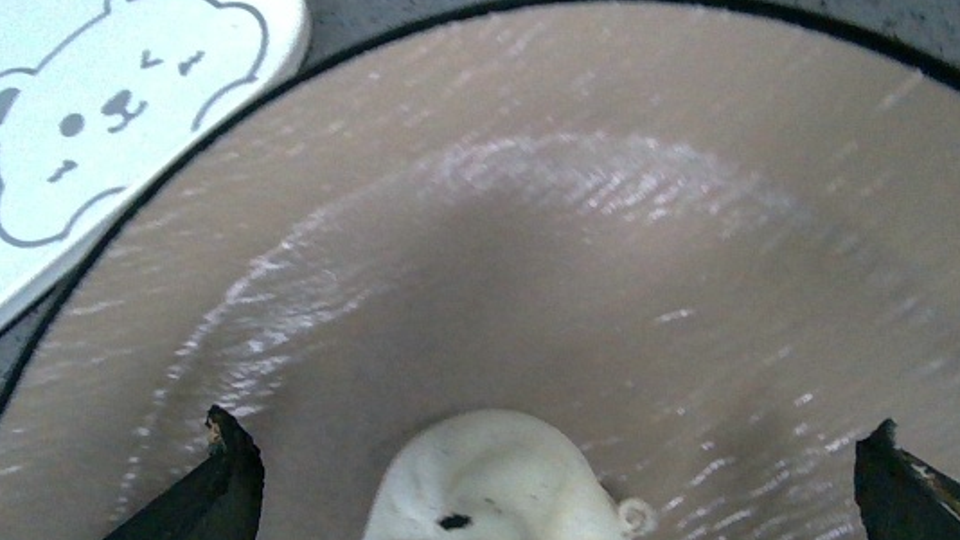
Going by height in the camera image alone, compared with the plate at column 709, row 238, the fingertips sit lower.
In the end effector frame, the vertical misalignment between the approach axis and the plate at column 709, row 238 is 11 millimeters up.
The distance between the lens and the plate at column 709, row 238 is 141 millimeters.
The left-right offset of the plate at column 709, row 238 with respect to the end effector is 35 millimeters to the right.
